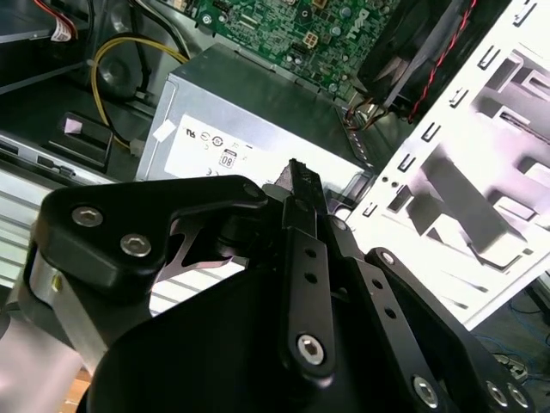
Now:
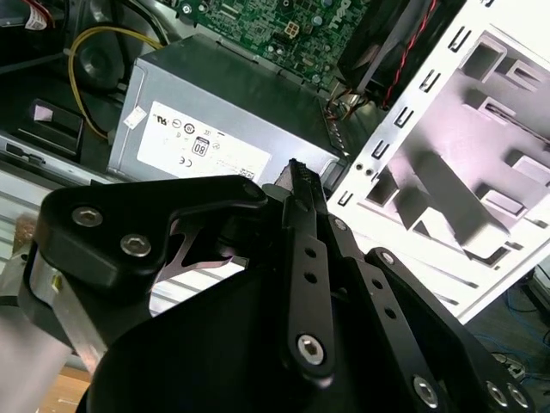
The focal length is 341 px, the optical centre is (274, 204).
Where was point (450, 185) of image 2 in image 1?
[465, 193]
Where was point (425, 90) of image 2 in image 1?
[453, 106]
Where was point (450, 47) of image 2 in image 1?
[479, 65]
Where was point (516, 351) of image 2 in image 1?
[518, 352]
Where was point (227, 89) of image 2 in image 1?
[253, 101]
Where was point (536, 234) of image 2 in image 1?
[546, 239]
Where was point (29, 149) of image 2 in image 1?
[60, 161]
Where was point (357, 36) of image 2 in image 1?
[378, 48]
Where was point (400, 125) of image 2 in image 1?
[427, 139]
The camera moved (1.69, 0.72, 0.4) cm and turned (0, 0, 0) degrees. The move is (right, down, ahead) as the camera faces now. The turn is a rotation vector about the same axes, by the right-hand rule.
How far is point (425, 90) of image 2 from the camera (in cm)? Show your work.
In image 1: (453, 106)
Lens distortion: small
With the camera's turn undone = (453, 106) rotated by (0, 0, 0) degrees = (453, 106)
Disparity in x = 453 − 425 = 28 px
Pixels from centre = 453 − 274 = 179 px
Depth = (focal length × move right − pixels from centre × move ahead) ÷ disparity = (341 × 1.69 − 179 × 0.4) ÷ 28 = (576.29 − 71.6) ÷ 28 = 504.69 ÷ 28 = 18.0 cm
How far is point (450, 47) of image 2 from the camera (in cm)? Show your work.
In image 1: (479, 65)
Lens distortion: small
With the camera's turn undone = (479, 65) rotated by (0, 0, 0) degrees = (479, 65)
Disparity in x = 479 − 450 = 29 px
Pixels from centre = 479 − 274 = 205 px
Depth = (focal length × move right − pixels from centre × move ahead) ÷ disparity = (341 × 1.69 − 205 × 0.4) ÷ 29 = (576.29 − 82) ÷ 29 = 494.29 ÷ 29 = 17.0 cm
